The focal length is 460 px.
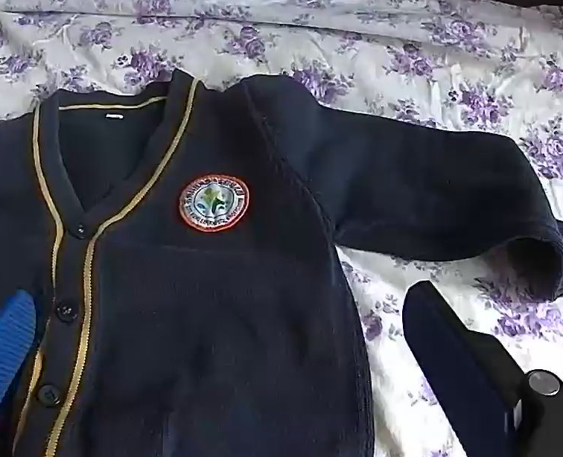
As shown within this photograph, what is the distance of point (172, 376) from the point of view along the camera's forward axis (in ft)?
0.804

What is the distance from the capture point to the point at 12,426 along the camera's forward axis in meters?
0.210

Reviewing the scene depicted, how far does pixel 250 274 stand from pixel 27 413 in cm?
15.8

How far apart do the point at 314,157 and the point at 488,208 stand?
5.30 inches

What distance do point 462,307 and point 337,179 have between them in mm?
129

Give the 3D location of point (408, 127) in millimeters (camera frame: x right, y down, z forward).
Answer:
(108, -81, 368)

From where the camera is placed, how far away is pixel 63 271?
0.882 ft

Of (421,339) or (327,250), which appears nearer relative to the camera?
(421,339)

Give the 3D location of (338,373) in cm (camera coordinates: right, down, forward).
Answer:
(3.4, 8.3, 25.3)

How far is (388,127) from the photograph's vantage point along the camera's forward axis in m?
0.369

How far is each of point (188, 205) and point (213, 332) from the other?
0.329 feet

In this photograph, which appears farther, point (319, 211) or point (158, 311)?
point (319, 211)

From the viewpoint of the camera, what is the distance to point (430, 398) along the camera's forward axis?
0.246m

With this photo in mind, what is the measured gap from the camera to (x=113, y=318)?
0.860 feet

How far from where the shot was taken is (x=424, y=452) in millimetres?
227

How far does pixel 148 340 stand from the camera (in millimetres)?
257

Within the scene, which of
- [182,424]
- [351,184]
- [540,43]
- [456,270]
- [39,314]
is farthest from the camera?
[540,43]

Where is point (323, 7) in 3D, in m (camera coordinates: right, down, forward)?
(0.047, -0.221, 0.424)

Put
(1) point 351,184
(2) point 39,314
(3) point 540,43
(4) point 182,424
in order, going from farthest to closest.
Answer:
1. (3) point 540,43
2. (1) point 351,184
3. (2) point 39,314
4. (4) point 182,424

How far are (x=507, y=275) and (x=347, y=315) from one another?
0.398ft

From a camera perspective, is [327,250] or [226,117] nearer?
[327,250]

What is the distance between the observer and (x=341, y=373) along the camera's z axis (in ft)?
0.831

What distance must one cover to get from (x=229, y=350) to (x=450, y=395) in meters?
0.180
